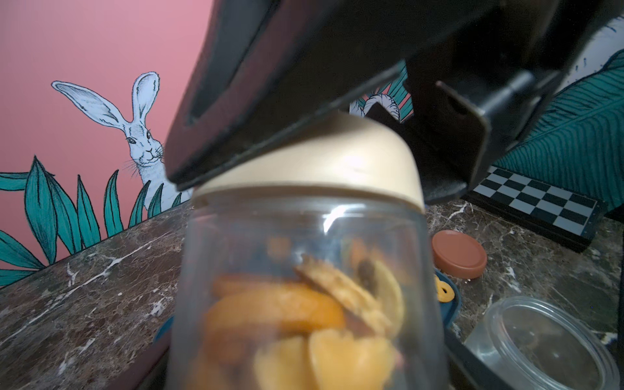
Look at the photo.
closer one (the brown lid at (459, 253), the point at (531, 137)): The brown lid at (459, 253)
the point at (74, 287) depth from viewpoint: 39.5 centimetres
the point at (456, 258) camera distance: 35.7 centimetres
3D distance between the brown lid at (459, 253) and the point at (74, 287): 67.9 centimetres
camera range to the point at (512, 305): 21.6 centimetres
